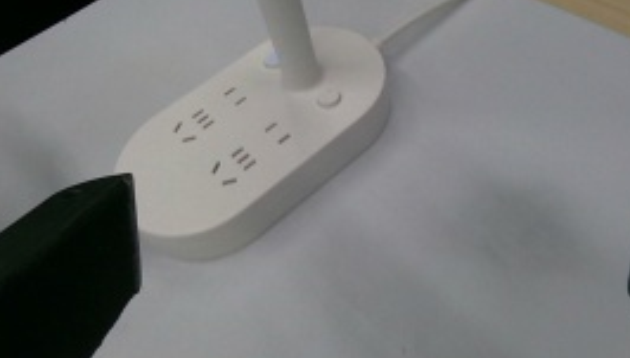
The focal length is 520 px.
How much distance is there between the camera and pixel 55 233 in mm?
72

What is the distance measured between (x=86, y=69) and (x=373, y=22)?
233mm

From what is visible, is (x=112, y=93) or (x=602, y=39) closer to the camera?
(x=602, y=39)

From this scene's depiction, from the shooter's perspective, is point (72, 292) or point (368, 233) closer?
point (72, 292)

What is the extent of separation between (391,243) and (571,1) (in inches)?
9.94

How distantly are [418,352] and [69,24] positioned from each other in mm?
410

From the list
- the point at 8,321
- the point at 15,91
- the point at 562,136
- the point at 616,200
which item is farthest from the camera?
the point at 15,91

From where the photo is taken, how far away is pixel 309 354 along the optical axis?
9.79 inches

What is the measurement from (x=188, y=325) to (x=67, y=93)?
0.233 meters

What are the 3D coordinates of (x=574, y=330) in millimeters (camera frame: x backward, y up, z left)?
(-229, -67, -116)

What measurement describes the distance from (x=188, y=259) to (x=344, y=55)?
153 millimetres

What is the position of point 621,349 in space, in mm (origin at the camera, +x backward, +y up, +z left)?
(-221, -73, -132)

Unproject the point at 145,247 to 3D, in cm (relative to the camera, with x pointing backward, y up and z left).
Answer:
(-30.3, -3.9, 9.7)

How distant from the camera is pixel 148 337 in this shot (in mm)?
271

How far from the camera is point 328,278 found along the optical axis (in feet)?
0.881

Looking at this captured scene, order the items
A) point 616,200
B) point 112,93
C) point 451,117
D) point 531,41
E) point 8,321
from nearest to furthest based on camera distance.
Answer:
point 8,321, point 616,200, point 451,117, point 531,41, point 112,93

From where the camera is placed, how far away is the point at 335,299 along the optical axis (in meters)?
0.261

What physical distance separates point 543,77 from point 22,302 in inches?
12.51

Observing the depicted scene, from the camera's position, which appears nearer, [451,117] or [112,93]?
[451,117]

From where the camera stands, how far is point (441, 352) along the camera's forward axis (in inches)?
9.30

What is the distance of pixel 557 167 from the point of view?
0.909 feet

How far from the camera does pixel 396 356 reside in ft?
0.784

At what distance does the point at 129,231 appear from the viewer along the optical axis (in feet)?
0.290
